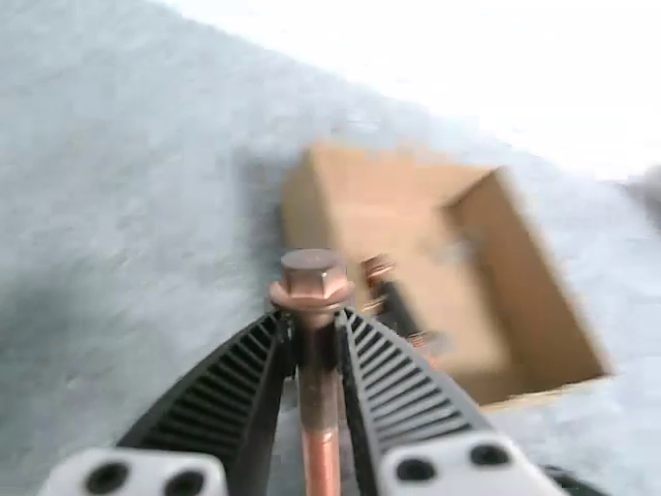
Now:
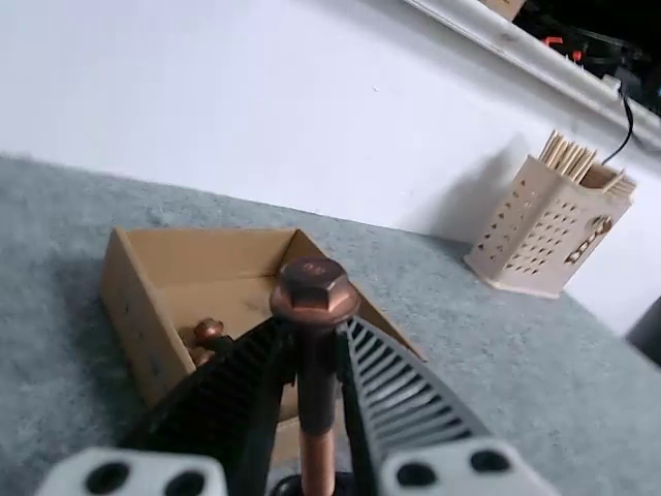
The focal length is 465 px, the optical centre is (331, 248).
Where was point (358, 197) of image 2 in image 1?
[567, 127]
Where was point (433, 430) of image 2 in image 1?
on the gripper
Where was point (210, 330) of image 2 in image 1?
[380, 271]
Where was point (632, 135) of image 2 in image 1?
out of view
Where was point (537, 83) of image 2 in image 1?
out of view
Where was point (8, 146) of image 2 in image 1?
[211, 13]
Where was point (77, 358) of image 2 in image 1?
[253, 269]
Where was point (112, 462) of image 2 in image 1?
on the gripper
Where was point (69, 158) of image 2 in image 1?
[266, 35]
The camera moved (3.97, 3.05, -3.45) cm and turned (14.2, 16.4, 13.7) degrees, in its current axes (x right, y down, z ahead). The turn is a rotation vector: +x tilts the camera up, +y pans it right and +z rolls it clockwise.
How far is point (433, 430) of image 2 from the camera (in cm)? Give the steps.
Same point in image 1: it moves with the camera, so can't triangulate
Estimated depth ≈ 8.1 cm
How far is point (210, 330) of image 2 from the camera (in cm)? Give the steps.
Same point in image 1: (380, 271)
Lens distortion: small
Corrected for the turn = (380, 271) rotated by (-14.2, -16.4, -13.7) degrees = (264, 394)
Parallax in y = 394 - 330 = 64 px
Pixels from centre = 394 - 248 = 146 px
Depth = (focal length · move down - pixels from centre · move ahead) / parallax = (465 · 3.05 - 146 · (-3.45)) / 64 = (1418.25 - (-503.7)) / 64 = 1921.95 / 64 = 30.0 cm
